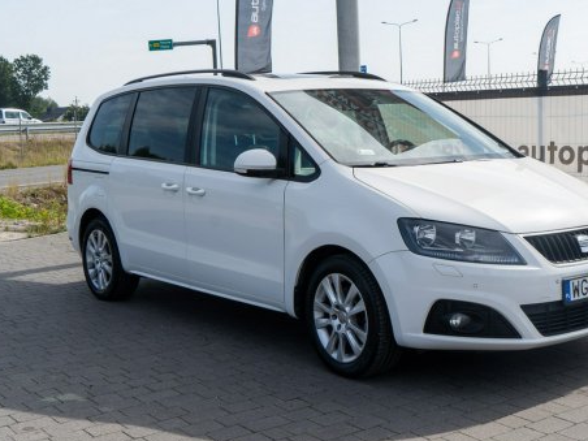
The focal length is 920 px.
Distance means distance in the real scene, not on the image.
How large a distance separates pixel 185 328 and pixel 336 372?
1.81 m

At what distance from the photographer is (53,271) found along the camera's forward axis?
32.8 feet

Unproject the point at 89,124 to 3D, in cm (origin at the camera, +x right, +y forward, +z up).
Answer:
(-182, 828, 85)

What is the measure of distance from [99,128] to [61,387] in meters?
3.07

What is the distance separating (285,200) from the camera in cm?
581

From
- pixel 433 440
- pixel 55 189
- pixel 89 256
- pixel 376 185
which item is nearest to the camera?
pixel 433 440

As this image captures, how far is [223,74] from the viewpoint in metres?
6.85

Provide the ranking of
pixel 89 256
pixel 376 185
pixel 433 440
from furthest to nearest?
pixel 89 256 → pixel 376 185 → pixel 433 440

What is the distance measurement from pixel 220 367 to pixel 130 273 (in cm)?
205

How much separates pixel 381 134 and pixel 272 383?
179 cm

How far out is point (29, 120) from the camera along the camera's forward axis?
5638 cm

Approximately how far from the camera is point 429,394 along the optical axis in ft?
17.1

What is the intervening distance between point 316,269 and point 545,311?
1.40 m

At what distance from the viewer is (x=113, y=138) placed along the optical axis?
7.84m

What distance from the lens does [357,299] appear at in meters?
5.38

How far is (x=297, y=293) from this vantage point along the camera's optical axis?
5817 millimetres

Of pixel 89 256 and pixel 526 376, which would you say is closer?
pixel 526 376

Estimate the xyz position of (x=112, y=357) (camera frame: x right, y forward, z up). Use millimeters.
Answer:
(-1226, 6297, -924)

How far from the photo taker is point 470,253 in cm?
499

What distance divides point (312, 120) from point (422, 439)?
236 centimetres

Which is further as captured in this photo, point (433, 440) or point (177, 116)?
point (177, 116)

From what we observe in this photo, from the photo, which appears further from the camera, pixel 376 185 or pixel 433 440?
pixel 376 185

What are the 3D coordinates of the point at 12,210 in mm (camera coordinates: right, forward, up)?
(-5023, 16705, 186)
